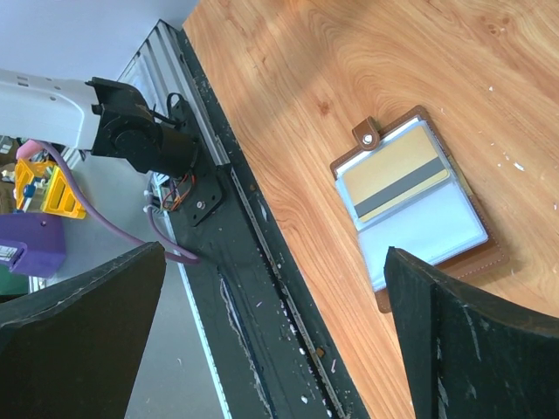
How far do I shift left or right to line up with the card holder at pixel (x=486, y=257)?
[a] left: 14.5 centimeters
[b] right: 14.5 centimeters
[b]
Does the TCP fall short of the card holder at pixel (x=486, y=257) after 3 centimeters along its heading?
[a] No
[b] Yes
[b]
